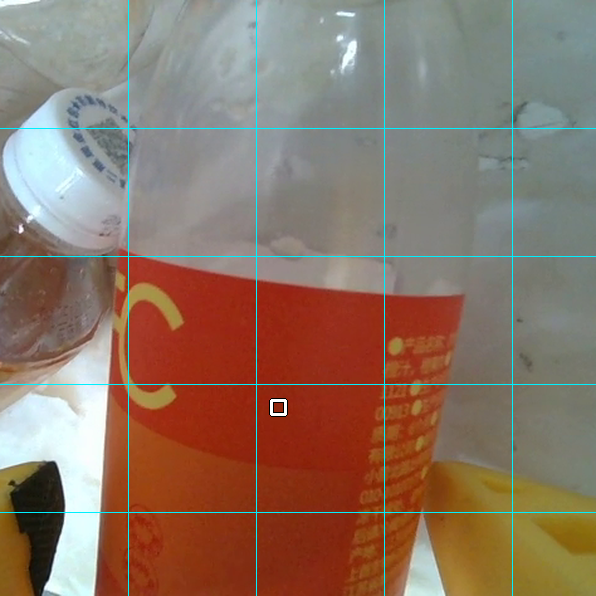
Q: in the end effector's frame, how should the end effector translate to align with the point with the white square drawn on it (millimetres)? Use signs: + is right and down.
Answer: (+4, -34)
